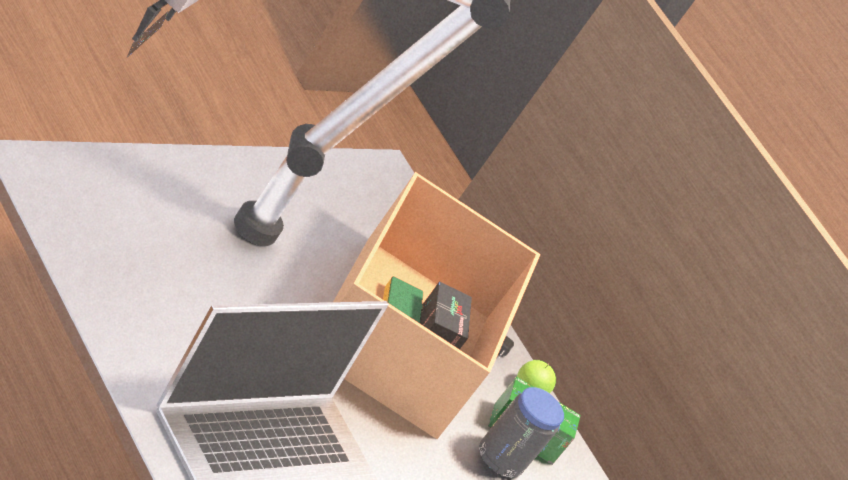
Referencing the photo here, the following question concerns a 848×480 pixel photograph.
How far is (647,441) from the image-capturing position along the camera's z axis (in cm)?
413.2

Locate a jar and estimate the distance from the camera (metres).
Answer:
(521, 432), 3.647 metres

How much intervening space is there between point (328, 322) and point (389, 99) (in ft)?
1.336

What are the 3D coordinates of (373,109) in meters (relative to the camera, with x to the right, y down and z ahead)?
(-0.082, -0.211, 3.646)

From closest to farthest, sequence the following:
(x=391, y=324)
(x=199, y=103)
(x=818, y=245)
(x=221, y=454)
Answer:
(x=221, y=454), (x=391, y=324), (x=818, y=245), (x=199, y=103)

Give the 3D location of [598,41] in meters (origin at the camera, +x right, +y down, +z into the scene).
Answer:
(0.326, -0.371, 4.215)

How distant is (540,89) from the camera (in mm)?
4329

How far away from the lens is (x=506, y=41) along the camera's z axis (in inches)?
213.30

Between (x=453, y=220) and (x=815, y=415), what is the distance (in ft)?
2.313

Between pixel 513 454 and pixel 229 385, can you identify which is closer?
pixel 229 385

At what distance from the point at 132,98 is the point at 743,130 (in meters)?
1.630

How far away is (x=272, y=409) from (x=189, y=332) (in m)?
0.185

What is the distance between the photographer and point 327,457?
349.9 centimetres

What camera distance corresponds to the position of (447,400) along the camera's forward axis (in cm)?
364.5

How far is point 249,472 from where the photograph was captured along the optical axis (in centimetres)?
338.6

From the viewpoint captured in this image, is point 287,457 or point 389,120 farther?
point 389,120

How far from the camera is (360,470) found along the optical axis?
11.544 feet

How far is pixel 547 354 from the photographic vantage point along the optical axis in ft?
14.176
